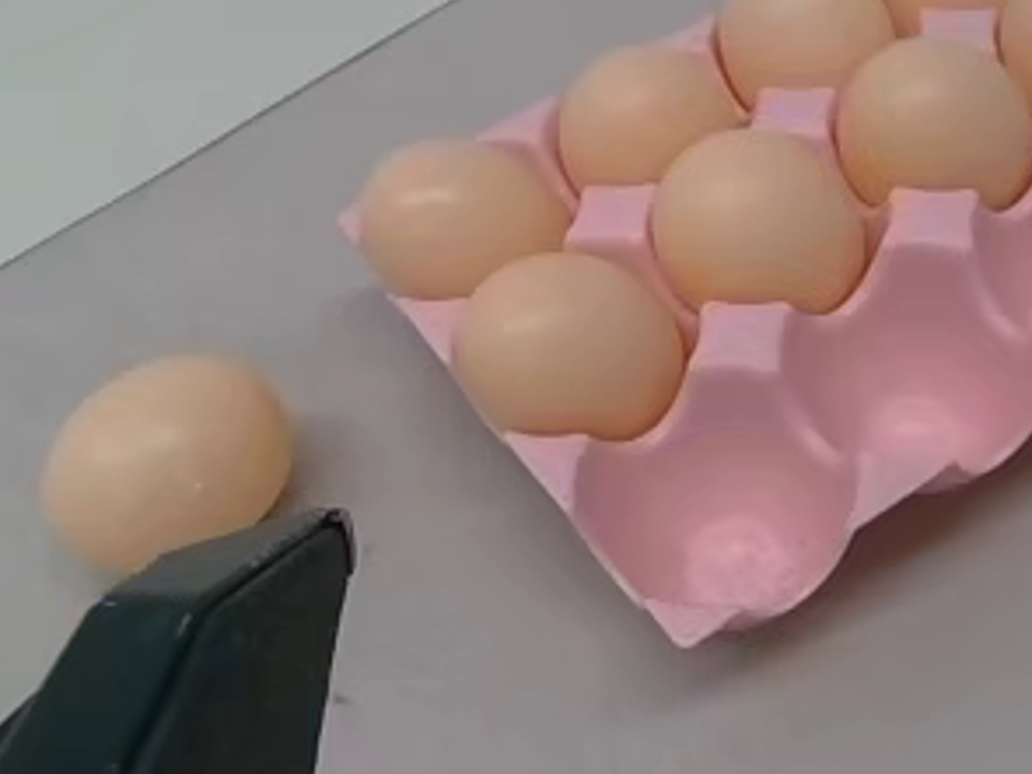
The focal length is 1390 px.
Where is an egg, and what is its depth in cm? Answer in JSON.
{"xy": [169, 457], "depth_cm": 24.8}
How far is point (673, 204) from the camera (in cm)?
25.9
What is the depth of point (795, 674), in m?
0.241
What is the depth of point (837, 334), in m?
0.260
